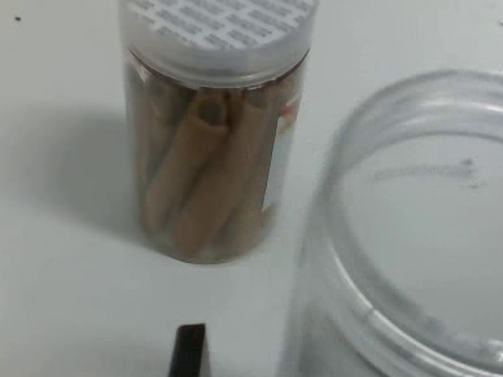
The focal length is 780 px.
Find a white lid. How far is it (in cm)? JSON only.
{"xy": [217, 11], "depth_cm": 23.7}
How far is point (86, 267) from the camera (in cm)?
32.1
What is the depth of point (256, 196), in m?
0.298
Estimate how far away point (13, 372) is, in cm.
29.4
